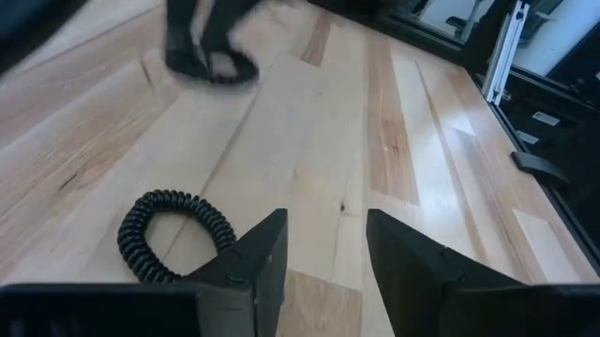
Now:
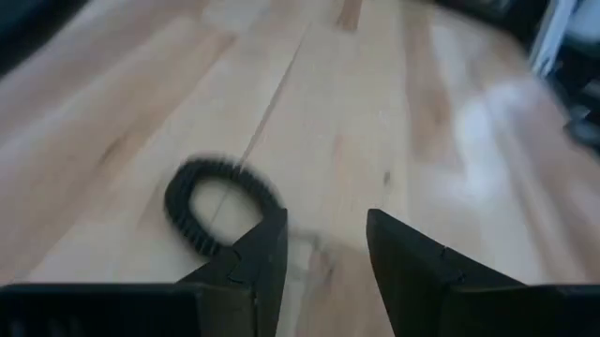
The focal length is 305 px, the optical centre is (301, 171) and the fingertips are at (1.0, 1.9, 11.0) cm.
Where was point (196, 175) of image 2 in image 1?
[154, 206]
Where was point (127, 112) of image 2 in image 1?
[85, 146]
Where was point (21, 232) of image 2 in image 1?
out of view
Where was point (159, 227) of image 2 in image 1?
[112, 262]
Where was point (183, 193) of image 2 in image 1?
[140, 224]
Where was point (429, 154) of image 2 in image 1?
[385, 184]
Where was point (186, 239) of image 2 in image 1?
[136, 274]
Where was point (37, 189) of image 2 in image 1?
out of view
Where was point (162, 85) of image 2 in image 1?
[123, 119]
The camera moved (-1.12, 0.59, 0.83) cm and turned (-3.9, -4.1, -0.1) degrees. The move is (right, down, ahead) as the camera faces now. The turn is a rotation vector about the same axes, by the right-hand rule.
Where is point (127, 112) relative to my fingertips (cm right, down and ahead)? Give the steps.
Same point in image 1: (85, 146)
Lens distortion: small
Without the rotation = (85, 146) rotated by (3.9, 4.1, 0.1) degrees = (115, 126)
Disparity in y = 126 - 112 = 14 px
Pixels from centre = 126 - 171 = -45 px
Depth = (focal length * move down - pixels from centre * move ahead) / disparity = (305 * 0.59 - (-45) * 0.83) / 14 = (179.95 - (-37.35)) / 14 = 217.3 / 14 = 15.5 cm
Right of the camera ≈ -9.0 cm
Down from the camera ≈ -3.0 cm
Offset = (right, down, depth) - fingertips = (-9.0, -3.0, 15.5) - (1.0, 1.9, 11.0) = (-10.0, -4.9, 4.5) cm
Between the fingers? no
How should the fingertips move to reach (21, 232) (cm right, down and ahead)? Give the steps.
Same point in image 1: out of view, so can't triangulate
Depth by eye ≈ 10.6 cm
Right of the camera ≈ -9.9 cm
Down from the camera ≈ 2.2 cm
Offset = (right, down, depth) - fingertips = (-9.9, 2.2, 10.6) - (1.0, 1.9, 11.0) = (-10.9, 0.3, -0.4) cm
Between the fingers? no
